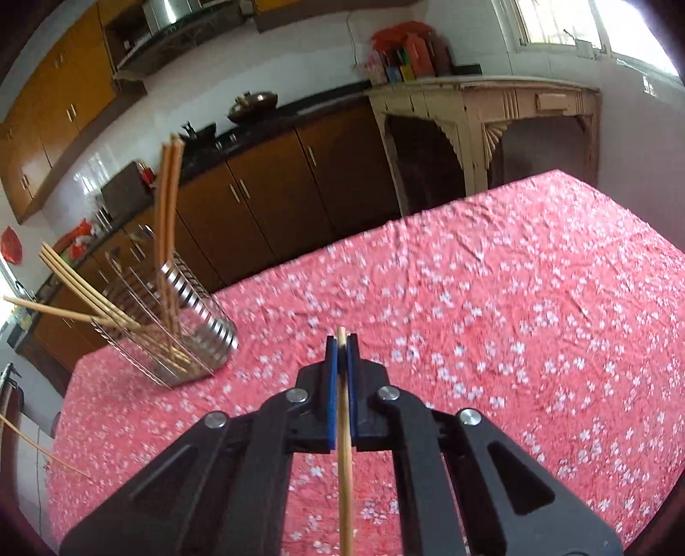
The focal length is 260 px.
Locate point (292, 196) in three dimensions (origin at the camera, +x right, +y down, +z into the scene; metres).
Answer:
(-0.260, -0.436, 1.325)

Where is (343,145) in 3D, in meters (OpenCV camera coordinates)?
(0.010, -0.682, 1.222)

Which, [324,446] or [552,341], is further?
[552,341]

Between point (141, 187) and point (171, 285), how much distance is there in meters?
1.90

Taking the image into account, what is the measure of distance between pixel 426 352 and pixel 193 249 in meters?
1.48

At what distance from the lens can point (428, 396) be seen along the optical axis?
185 millimetres

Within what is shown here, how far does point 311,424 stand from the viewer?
2.80 inches

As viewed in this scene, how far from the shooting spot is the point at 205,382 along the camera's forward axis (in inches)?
10.15

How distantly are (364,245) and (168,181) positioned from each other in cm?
26.2

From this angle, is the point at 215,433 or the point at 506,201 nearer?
the point at 215,433

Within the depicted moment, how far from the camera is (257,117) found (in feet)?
4.04

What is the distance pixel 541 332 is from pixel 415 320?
125 millimetres

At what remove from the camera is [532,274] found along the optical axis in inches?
9.24

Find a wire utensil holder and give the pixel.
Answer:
(183, 329)

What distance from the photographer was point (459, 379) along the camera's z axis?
186 millimetres

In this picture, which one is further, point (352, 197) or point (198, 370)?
point (352, 197)

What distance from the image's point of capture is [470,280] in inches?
10.22

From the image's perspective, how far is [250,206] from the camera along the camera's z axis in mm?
1298
